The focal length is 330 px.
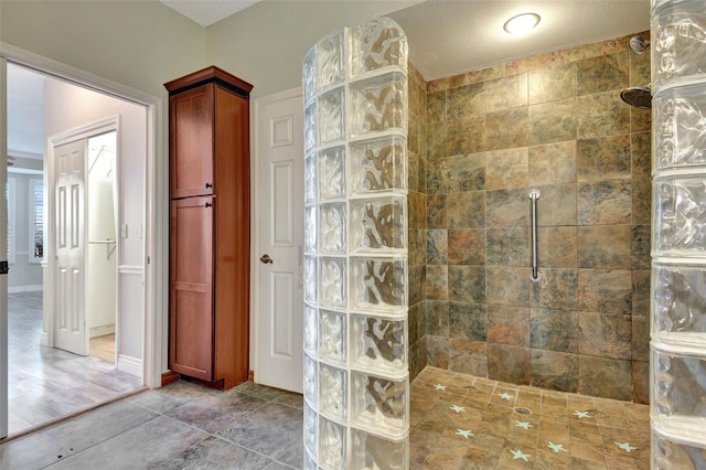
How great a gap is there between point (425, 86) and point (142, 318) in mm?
2963

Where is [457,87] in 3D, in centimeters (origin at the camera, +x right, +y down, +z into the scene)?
(85, -121, 271)

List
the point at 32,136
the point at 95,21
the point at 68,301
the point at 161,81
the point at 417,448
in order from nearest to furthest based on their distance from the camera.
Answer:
the point at 417,448, the point at 95,21, the point at 161,81, the point at 68,301, the point at 32,136

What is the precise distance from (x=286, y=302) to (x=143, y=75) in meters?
1.99

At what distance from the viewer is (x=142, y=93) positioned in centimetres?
242

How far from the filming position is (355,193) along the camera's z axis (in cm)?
126

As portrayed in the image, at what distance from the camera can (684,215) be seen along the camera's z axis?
843mm

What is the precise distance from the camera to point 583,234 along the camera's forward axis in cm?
228

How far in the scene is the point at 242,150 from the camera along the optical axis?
2596 millimetres

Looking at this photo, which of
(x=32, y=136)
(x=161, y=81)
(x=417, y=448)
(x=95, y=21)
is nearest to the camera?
(x=417, y=448)

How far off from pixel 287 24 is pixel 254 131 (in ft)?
2.71

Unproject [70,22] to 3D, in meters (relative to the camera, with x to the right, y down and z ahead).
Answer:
(-1.76, -1.32, 2.05)

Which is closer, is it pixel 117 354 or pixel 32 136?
pixel 117 354

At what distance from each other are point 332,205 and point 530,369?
2.08 meters

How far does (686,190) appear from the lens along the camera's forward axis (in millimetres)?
843

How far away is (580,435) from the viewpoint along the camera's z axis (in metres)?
1.82

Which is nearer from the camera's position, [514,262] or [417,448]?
[417,448]

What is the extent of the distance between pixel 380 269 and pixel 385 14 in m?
1.73

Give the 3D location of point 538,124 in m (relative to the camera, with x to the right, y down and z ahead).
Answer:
(1.35, -0.81, 2.41)

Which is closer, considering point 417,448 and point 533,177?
point 417,448

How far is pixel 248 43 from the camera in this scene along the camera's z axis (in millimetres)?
2658

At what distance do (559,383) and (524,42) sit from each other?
2.38 m

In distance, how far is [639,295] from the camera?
2.12 metres
